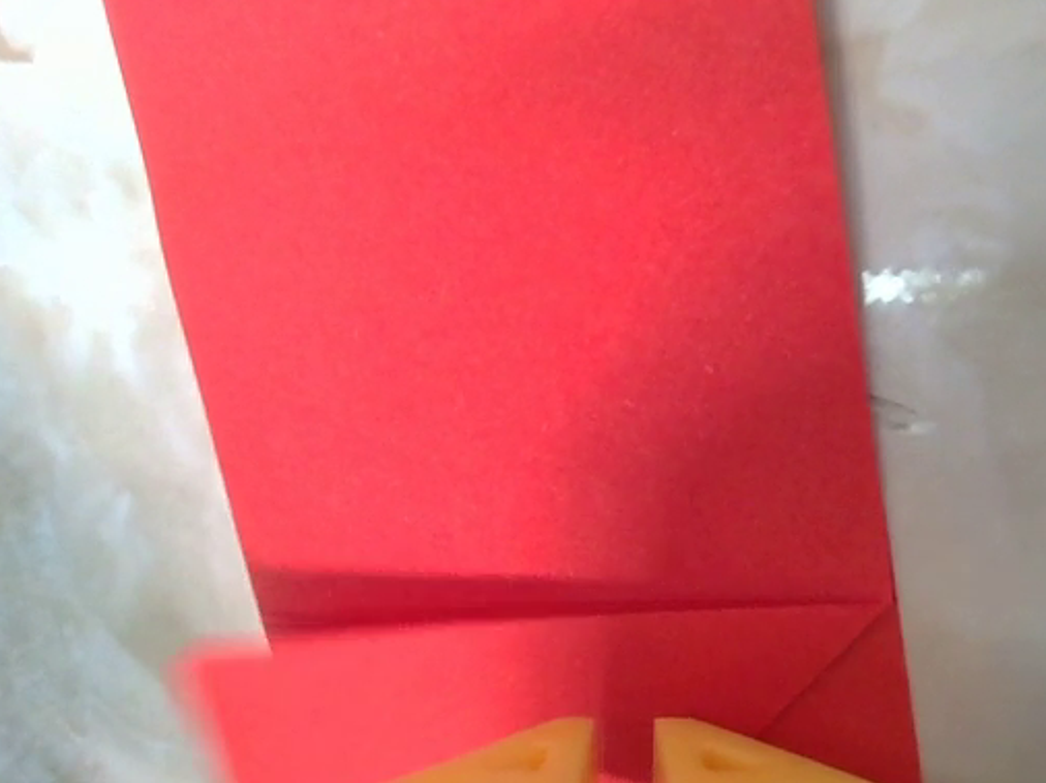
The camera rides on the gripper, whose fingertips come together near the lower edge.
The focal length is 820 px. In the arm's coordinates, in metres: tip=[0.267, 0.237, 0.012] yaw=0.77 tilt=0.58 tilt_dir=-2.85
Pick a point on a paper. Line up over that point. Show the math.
Paper: at (499, 296)
Where the gripper would land: (631, 752)
Gap right in the picture ≈ -0.016 m
Gap up in the picture ≈ 0.052 m
Picture right, in the arm's axes = (cos(yaw), sin(yaw)) = (cos(0.77), sin(0.77)) = (0.718, 0.696)
Picture up, in the arm's axes = (-sin(yaw), cos(yaw)) = (-0.696, 0.718)
Move = gap right × picture right + gap up × picture up = -0.016 × (0.718, 0.696) + 0.052 × (-0.696, 0.718) = (-0.048, 0.026) m
Goal = tip + move = (0.267, 0.237) + (-0.048, 0.026) = (0.219, 0.263) m
Length of the move = √((-0.048)² + 0.026²) = 0.055 m
Lined up before moving (within 0.02 m)? 0.055 ≥ 0.02, so no
